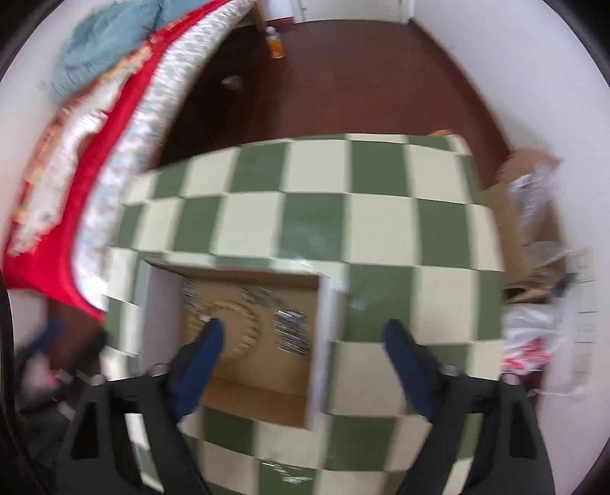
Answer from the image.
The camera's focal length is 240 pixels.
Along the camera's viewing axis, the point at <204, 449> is 209 mm out.
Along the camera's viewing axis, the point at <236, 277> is 218 mm out.
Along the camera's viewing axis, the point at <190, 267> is 194 mm out.
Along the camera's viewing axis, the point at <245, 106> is 934 mm out.
